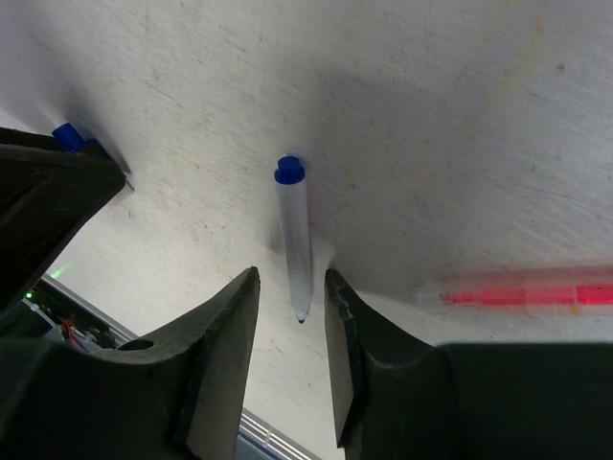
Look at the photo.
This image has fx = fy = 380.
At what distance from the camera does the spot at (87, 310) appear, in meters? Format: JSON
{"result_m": 0.396}
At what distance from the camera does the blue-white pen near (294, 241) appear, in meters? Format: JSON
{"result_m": 0.138}
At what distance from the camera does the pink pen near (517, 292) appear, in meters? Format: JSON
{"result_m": 0.105}
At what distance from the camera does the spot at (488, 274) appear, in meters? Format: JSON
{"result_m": 0.111}
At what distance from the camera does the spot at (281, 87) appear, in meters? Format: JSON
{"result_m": 0.105}
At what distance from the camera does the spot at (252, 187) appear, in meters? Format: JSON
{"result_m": 0.138}
